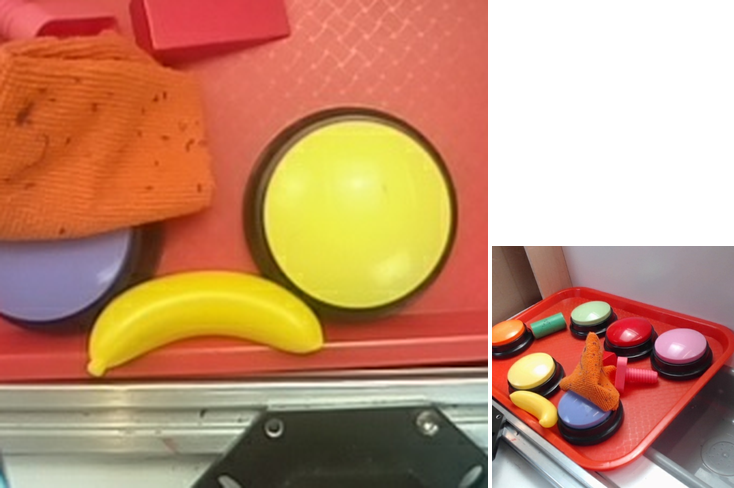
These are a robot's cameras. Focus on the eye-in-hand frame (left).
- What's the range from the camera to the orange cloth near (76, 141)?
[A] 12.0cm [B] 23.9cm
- [B]
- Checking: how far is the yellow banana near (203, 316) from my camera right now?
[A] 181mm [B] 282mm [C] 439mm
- [B]
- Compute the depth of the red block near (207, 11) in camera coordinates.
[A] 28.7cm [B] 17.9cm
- [A]
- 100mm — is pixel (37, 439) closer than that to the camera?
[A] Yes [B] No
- [B]
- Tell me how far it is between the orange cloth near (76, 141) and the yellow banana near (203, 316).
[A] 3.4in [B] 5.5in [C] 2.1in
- [A]
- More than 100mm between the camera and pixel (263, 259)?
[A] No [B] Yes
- [B]
